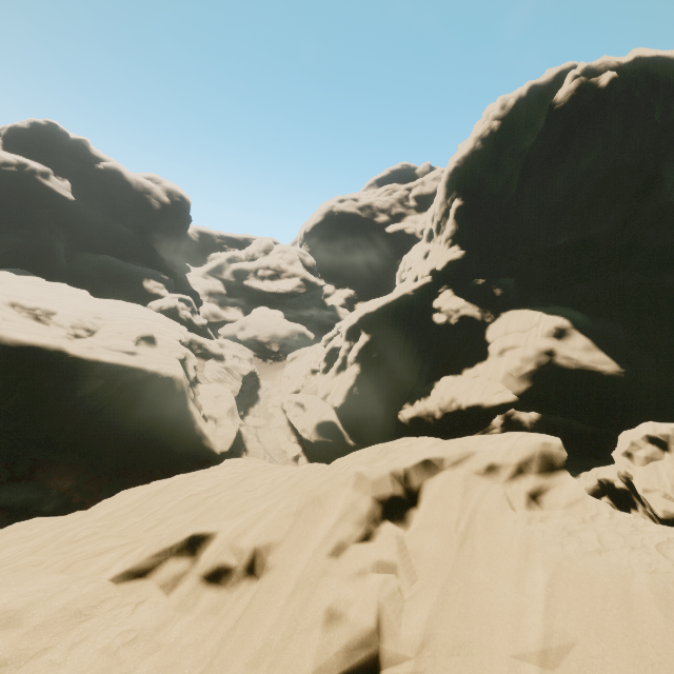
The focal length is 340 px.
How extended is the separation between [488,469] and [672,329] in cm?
3170

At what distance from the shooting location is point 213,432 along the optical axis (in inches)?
1268

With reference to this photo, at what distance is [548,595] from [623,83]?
4271 cm

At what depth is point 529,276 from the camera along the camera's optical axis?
35812 millimetres

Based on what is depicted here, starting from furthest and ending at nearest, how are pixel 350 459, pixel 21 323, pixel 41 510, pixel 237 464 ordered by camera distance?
1. pixel 21 323
2. pixel 41 510
3. pixel 237 464
4. pixel 350 459

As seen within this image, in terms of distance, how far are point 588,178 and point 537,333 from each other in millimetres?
17651

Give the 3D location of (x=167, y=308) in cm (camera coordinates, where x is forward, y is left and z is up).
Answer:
(5081, 2549, 437)

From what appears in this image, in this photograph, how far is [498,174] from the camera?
36.1m

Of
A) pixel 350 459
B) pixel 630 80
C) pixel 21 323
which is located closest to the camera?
pixel 350 459

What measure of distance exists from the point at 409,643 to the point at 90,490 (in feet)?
99.3

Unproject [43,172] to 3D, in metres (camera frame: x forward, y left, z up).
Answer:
(53.12, 46.24, 25.98)

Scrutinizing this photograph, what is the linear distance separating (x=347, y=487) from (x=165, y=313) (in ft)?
167

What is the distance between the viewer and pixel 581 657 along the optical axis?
4723 millimetres

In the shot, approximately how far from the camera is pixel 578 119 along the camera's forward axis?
99.6ft

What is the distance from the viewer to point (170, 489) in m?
14.1

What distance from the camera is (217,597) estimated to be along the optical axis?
6883 millimetres

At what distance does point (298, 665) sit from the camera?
538cm

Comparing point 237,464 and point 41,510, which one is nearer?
point 237,464

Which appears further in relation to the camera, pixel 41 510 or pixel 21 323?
pixel 21 323

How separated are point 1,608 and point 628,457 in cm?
2543

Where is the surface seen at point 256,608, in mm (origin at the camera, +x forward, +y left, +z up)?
(6496, 1553, -5227)

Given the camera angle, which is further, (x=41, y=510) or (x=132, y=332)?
(x=132, y=332)

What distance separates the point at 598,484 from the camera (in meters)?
20.3
